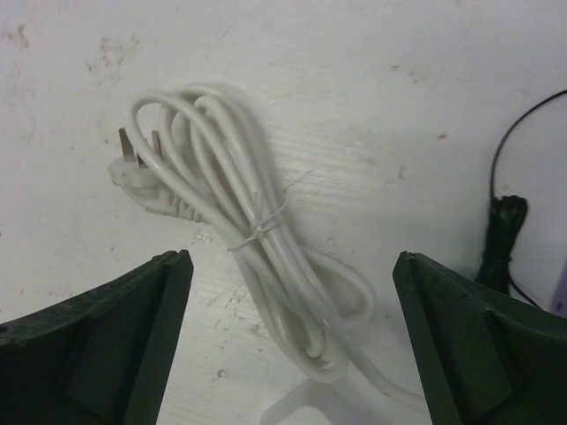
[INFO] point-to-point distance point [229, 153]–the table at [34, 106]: 5.6 inches
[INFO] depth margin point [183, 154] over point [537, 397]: 6.2 inches
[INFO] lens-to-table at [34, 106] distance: 9.9 inches
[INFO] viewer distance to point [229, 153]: 8.2 inches
